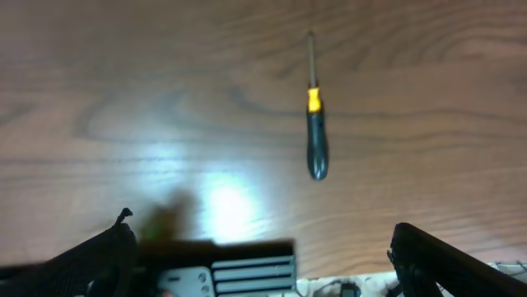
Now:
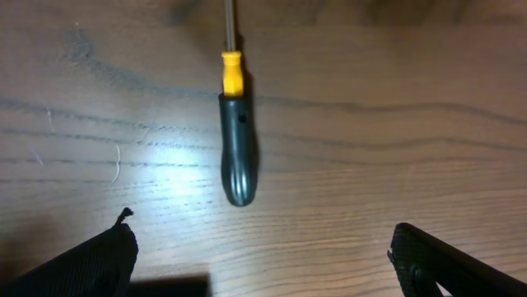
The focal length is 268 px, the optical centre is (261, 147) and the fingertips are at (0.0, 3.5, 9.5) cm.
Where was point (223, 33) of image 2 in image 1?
[308, 79]
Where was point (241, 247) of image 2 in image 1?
[318, 216]
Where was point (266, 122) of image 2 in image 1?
[332, 128]
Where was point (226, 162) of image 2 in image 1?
[311, 152]
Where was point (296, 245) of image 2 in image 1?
[353, 214]
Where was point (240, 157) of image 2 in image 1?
[320, 148]
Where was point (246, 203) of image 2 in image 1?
[321, 178]
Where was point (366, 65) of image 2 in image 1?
[391, 90]
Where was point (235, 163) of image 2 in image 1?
[317, 152]
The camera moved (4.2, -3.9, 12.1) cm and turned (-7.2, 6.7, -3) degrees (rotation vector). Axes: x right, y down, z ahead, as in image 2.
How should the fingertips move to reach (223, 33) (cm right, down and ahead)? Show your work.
Match in image 1: (308, 79)
Lens distortion: small
Corrected for the turn = (308, 79) rotated by (7.2, -6.7, 3) degrees = (282, 45)
Disparity in x = 282 − 223 = 59 px
Pixels from centre = 282 − 261 = 21 px
Depth = (focal length × move right − pixels from centre × move ahead) ÷ disparity = (268 × 4.2 − 21 × 12.1) ÷ 59 = (1125.6 − 254.1) ÷ 59 = 871.5 ÷ 59 = 14.8 cm
Right of the camera = (x − centre x) × depth ÷ focal length = (223 − 261) × 14.8 ÷ 268 = -2.1 cm
Down from the camera = (y − centre y) × depth ÷ focal length = (33 − 147) × 14.8 ÷ 268 = -6.3 cm
Offset = (right, down, depth) − fingertips = (-2.1, -6.3, 14.8) − (0.0, 3.5, 9.5) = (-2.1, -9.8, 5.3) cm
Is that point where the fingertips would close? no
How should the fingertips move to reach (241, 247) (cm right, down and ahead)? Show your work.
Match in image 1: (318, 216)
Lens distortion: small
Corrected for the turn = (318, 216) rotated by (7.2, -6.7, 3) degrees = (282, 182)
Disparity in y = 182 − 247 = -65 px
Pixels from centre = 182 − 147 = 35 px
Depth = (focal length × move down − pixels from centre × move ahead) ÷ disparity = (268 × (-3.9) − 35 × 12.1) ÷ (-65) = (-1045.2 − 423.5) ÷ (-65) = -1468.7 ÷ (-65) = 22.6 cm
Right of the camera = (x − centre x) × depth ÷ focal length = (241 − 261) × 22.6 ÷ 268 = -1.7 cm
Down from the camera = (y − centre y) × depth ÷ focal length = (247 − 147) × 22.6 ÷ 268 = 8.4 cm
Offset = (right, down, depth) − fingertips = (-1.7, 8.4, 22.6) − (0.0, 3.5, 9.5) = (-1.7, 4.9, 13.1) cm
Is that point where the fingertips would close? no
